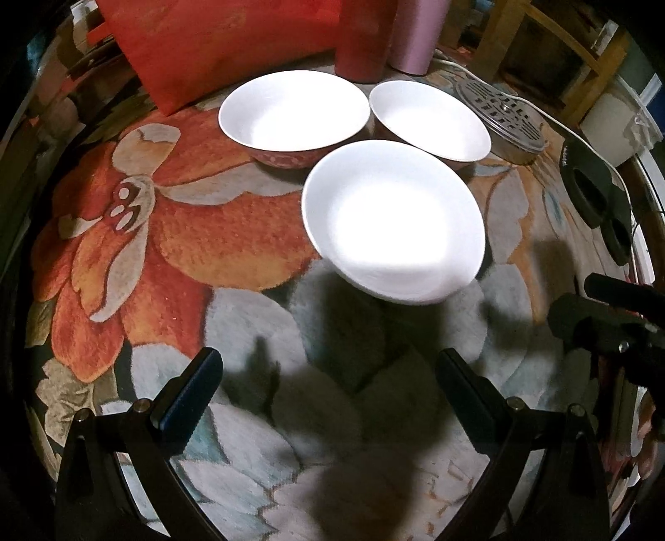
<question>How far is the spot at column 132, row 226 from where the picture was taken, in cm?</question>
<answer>It's roughly 17.4 cm from the lens.</answer>
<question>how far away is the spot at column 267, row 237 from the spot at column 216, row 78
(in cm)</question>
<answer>They're about 22.1 cm apart.</answer>
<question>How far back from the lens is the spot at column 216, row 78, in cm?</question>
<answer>Estimated at 20.7 cm.</answer>
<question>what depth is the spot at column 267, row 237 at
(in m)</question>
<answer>Approximately 0.179 m.</answer>
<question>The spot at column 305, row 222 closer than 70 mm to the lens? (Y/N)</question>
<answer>N</answer>
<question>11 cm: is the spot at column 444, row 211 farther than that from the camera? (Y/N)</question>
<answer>Y</answer>
